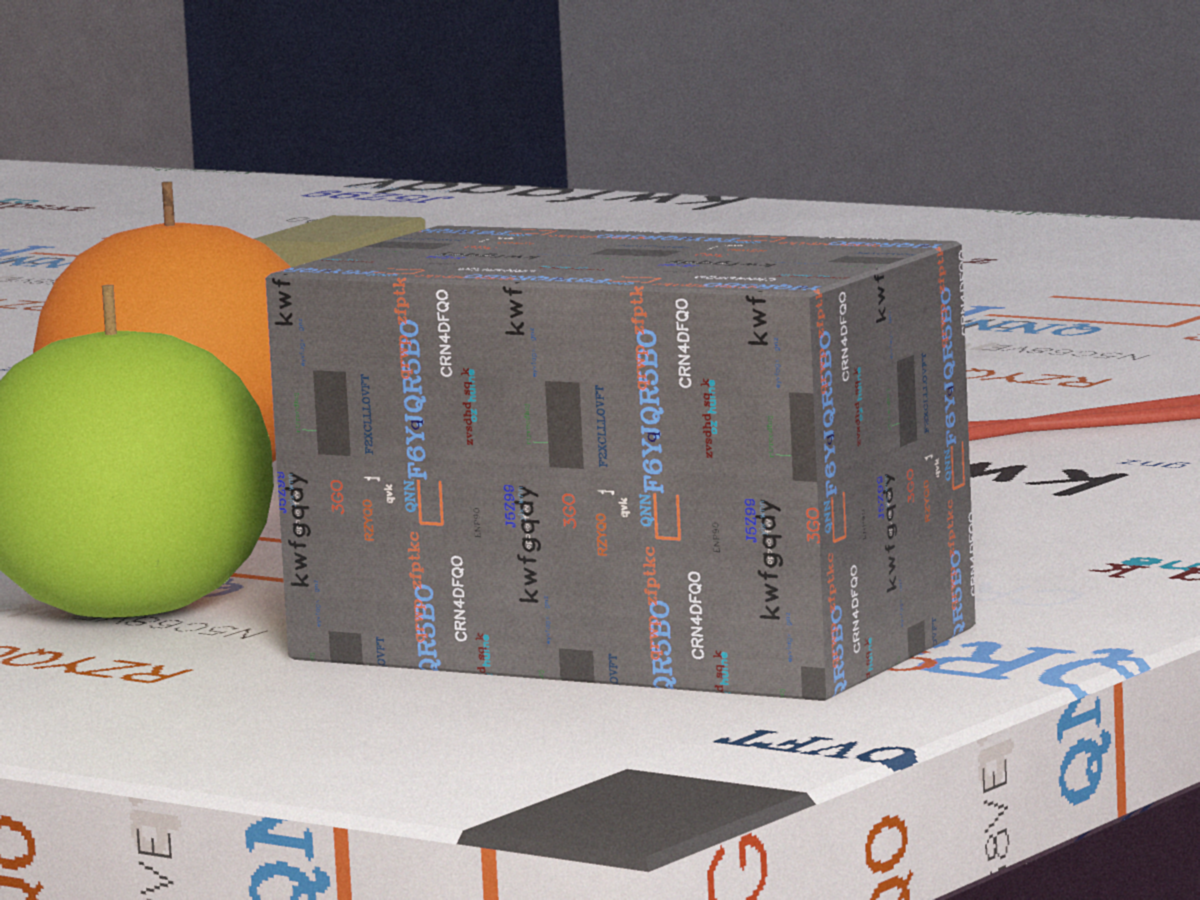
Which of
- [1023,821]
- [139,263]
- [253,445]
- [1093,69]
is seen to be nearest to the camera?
[1023,821]

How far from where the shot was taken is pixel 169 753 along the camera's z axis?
974 millimetres

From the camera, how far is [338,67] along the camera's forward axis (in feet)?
13.02

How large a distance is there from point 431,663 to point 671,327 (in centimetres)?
8.9

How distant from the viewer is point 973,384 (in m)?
1.32

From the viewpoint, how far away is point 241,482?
1076 millimetres

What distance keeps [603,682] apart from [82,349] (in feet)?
0.47

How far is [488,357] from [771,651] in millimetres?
79

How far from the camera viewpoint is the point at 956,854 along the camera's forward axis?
3.146 feet

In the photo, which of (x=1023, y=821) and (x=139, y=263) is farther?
(x=139, y=263)

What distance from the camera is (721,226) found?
1615 mm

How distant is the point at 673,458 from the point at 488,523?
44mm

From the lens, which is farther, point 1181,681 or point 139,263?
point 139,263

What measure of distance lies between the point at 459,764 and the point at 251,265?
0.916 feet

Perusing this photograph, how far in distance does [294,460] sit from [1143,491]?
227mm

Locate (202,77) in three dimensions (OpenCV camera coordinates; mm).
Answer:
(-306, -286, 4052)

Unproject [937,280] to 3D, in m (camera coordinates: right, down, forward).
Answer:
(0.065, -0.033, 1.021)

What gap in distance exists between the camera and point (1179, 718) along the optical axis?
3.347 ft

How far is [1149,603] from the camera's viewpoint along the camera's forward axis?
1.06 metres

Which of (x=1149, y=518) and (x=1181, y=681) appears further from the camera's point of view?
(x=1149, y=518)

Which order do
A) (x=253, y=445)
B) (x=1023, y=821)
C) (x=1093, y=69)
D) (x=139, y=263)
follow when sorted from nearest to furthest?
(x=1023, y=821), (x=253, y=445), (x=139, y=263), (x=1093, y=69)

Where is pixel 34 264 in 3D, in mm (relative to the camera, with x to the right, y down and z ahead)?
(-172, -57, 1607)

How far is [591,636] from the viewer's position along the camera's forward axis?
3.315 ft
